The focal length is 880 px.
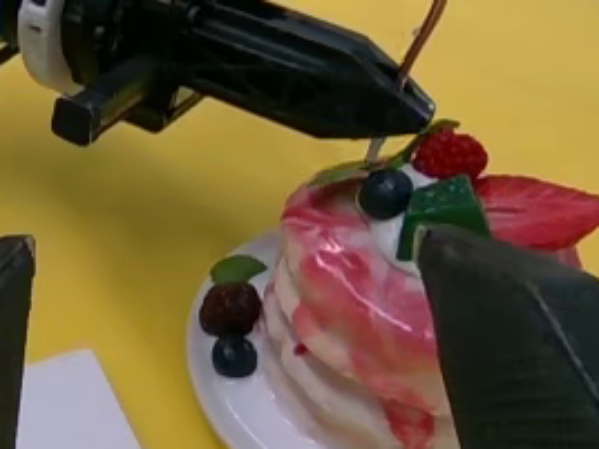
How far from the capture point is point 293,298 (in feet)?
0.821

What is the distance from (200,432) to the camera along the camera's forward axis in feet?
0.896

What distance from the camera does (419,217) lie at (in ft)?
0.763

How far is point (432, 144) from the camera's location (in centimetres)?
24.7

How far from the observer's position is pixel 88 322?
29.2 centimetres

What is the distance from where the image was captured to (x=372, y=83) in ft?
0.819

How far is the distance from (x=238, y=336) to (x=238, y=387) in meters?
0.016

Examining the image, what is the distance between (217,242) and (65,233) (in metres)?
0.057

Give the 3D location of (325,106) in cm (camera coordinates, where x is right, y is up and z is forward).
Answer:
(0.7, 3.5, 25.5)

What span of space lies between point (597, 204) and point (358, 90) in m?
0.069

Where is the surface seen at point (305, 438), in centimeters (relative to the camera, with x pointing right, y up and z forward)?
(0.1, -6.1, 25.8)

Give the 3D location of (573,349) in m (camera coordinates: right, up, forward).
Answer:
(0.022, -0.010, 0.075)

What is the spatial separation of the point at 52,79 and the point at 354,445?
0.143 metres

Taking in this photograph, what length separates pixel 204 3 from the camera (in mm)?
260

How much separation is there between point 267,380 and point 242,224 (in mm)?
86

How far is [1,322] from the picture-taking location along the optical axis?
0.264 ft

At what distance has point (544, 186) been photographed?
0.248m
